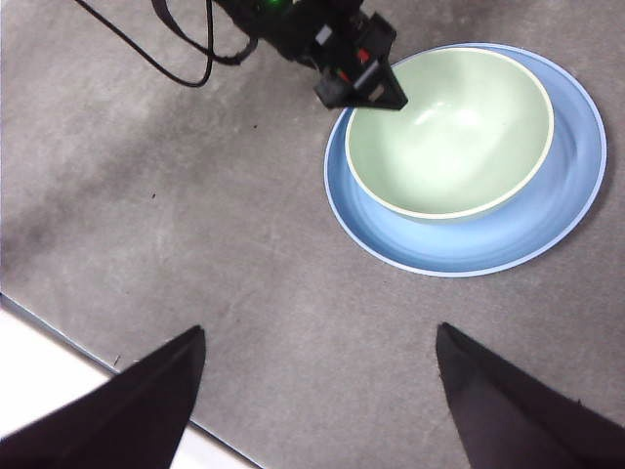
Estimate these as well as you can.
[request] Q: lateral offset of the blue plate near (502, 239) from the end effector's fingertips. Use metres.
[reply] 0.129 metres right, more or less.
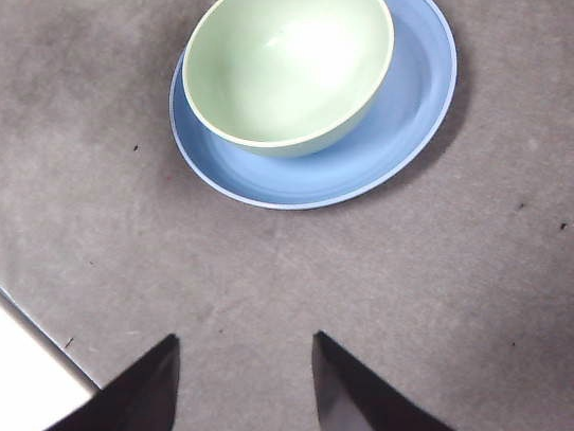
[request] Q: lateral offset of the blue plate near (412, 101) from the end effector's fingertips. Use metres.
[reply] 0.114 metres right, more or less.
